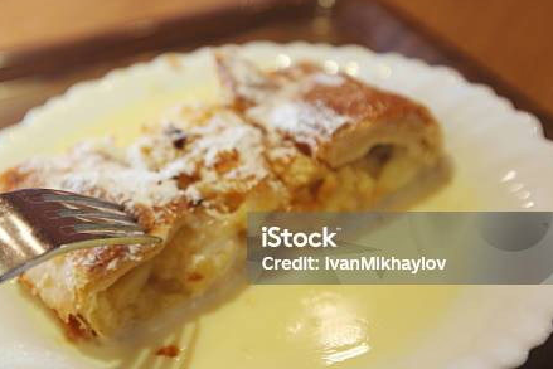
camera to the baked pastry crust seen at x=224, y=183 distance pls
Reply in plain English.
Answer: Looks like 29.3 centimeters.
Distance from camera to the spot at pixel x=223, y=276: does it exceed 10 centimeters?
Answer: yes
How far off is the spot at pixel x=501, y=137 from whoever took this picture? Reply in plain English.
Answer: About 31.8 centimeters.
